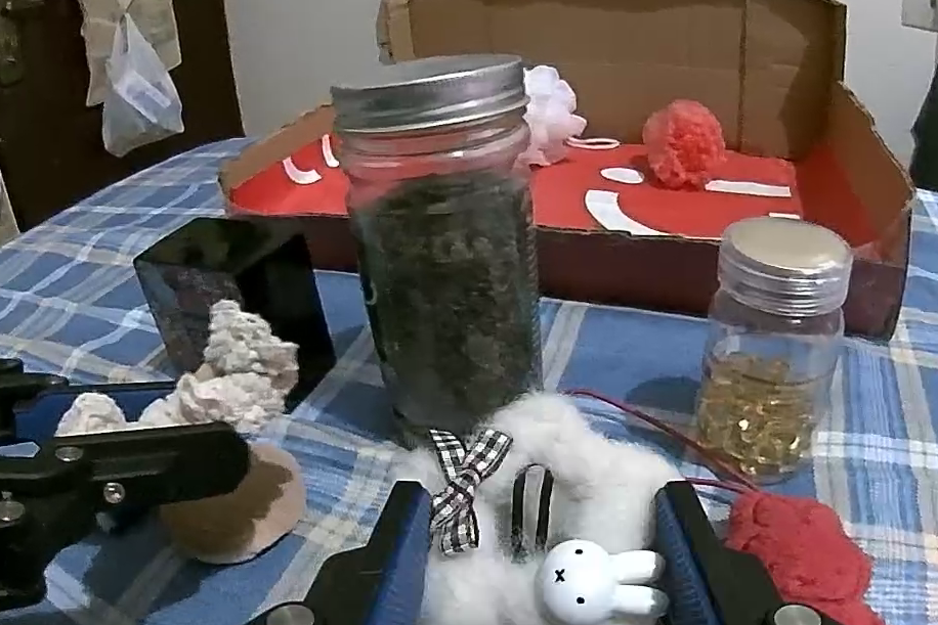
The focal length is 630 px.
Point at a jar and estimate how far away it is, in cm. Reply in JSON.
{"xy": [432, 135], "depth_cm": 15.3}
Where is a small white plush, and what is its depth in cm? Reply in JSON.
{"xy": [586, 582], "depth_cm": 9.9}
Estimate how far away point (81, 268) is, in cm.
37.0
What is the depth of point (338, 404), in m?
0.243
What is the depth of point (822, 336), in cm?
17.1
